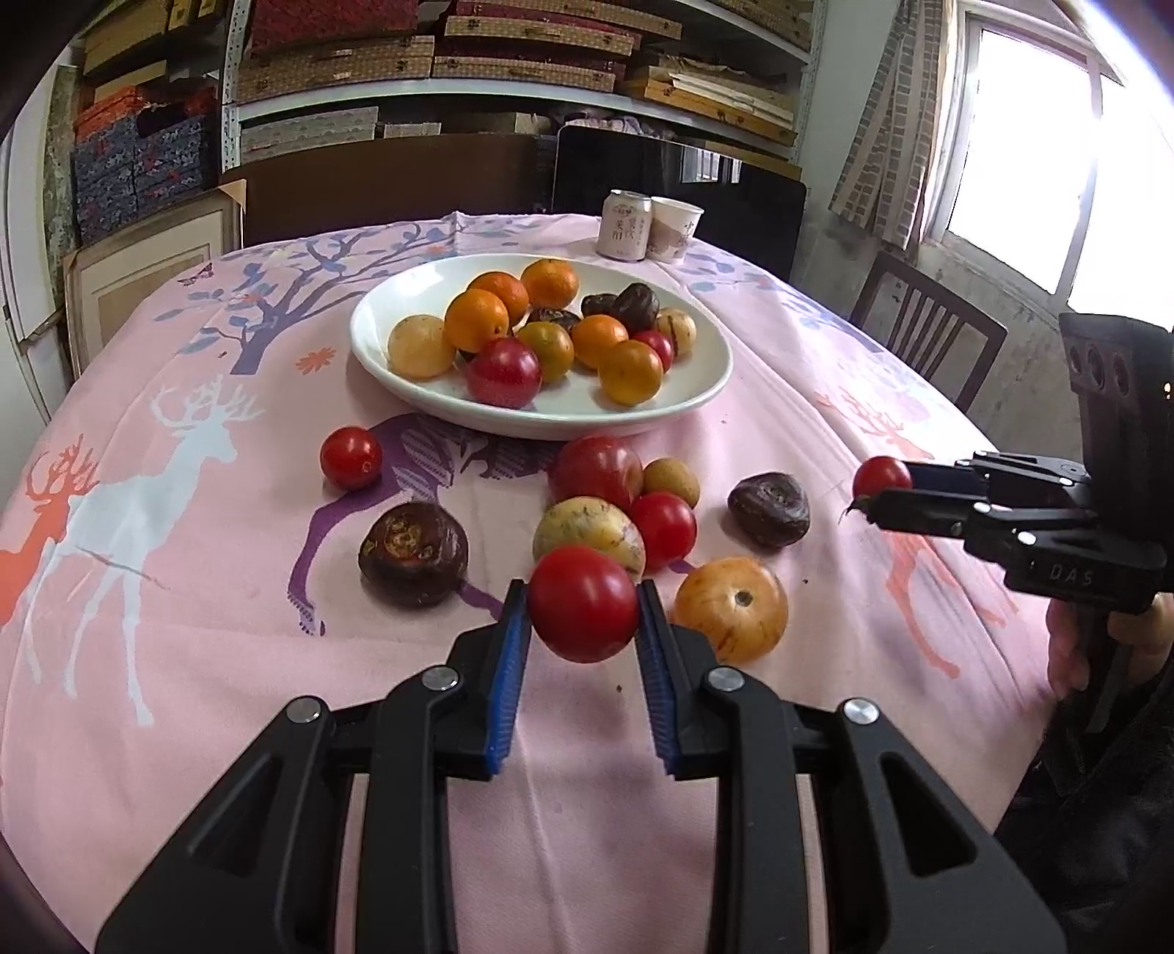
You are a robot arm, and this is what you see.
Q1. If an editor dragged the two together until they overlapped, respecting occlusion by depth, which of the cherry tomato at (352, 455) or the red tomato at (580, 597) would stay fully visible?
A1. the red tomato

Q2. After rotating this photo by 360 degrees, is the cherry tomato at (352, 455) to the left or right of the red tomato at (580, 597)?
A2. left

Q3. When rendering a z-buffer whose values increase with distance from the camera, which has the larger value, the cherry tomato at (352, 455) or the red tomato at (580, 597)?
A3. the cherry tomato

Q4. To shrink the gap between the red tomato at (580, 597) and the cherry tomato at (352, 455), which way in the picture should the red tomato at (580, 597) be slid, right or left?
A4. left

